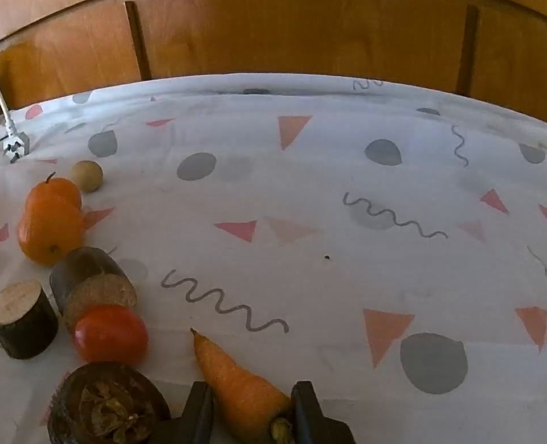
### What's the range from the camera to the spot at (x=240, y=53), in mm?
383

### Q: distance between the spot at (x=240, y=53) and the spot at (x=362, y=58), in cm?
13.7

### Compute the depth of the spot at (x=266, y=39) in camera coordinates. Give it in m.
0.369

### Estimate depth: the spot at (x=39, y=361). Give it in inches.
4.9

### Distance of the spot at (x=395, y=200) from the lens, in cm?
21.6

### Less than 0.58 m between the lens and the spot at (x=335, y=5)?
Yes.

